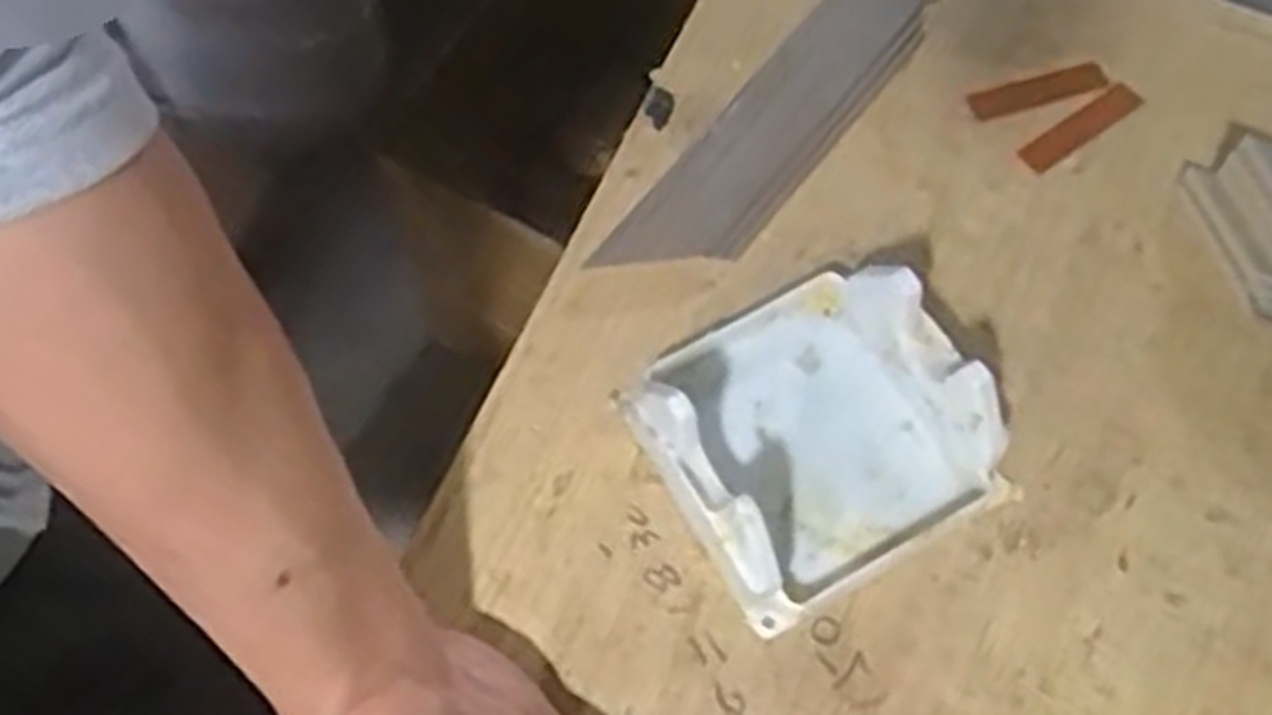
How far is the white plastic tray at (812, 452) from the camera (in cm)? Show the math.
Edges: (696, 538), (986, 367)
True size ≈ 12.1 cm
Apparent size = √((986 − 696)² + (538 − 367)²) = 337 px
Focal length ≈ 1260 px
Distance from the camera = focal length × true size / apparent size = 1260 × 12.1 / 337 = 45.2 cm
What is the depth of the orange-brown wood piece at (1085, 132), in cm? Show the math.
Edges: (1026, 164), (1133, 90)
True size ≈ 5.5 cm
Apparent size = √((1133 − 1026)² + (164 − 90)²) = 130 px
Distance from the camera = focal length × true size / apparent size = 1260 × 5.5 / 130 = 53.3 cm
